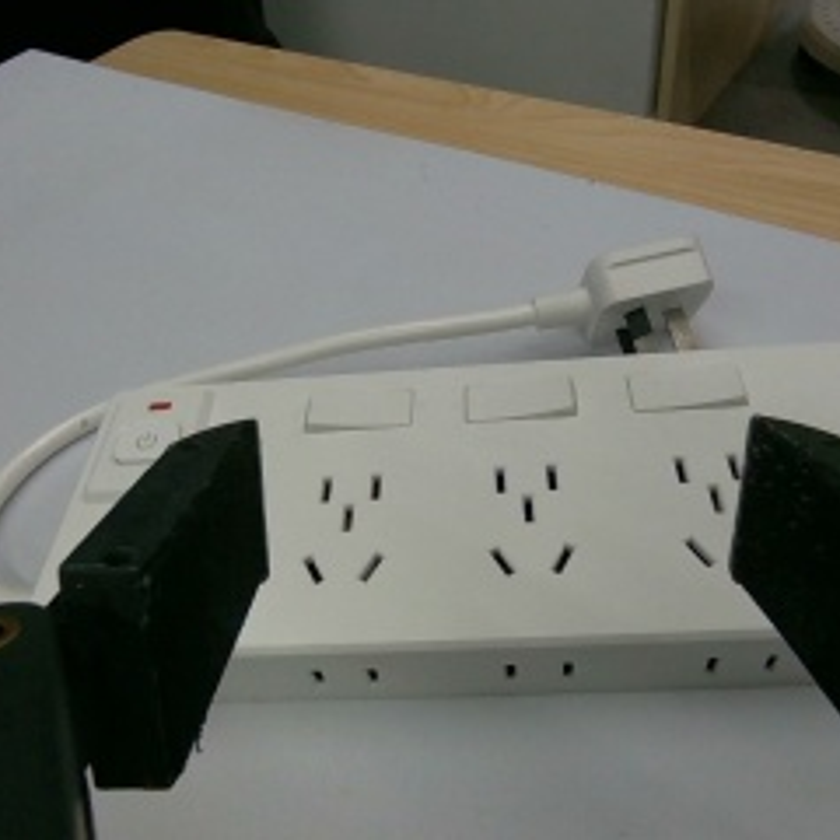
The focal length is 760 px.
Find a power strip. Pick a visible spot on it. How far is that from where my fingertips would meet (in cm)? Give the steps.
Where the fingertips would meet: pixel (496, 463), depth ≈ 11.2 cm
Power strip: pixel (502, 498), depth ≈ 18.5 cm
Ahead = object depth - fingertip depth = 18.5 - 11.2 = 7.3 cm
Right of the fingertips ≈ 0.7 cm
Down from the fingertips ≈ 1.3 cm
Total distance = sqrt(ahead^2 + right^2 + down^2) = sqrt(7.3^2 + 0.7^2 + 1.3^2) = 7.4 cm
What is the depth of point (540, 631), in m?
0.161
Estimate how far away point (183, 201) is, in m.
0.346
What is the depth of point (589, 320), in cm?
23.6
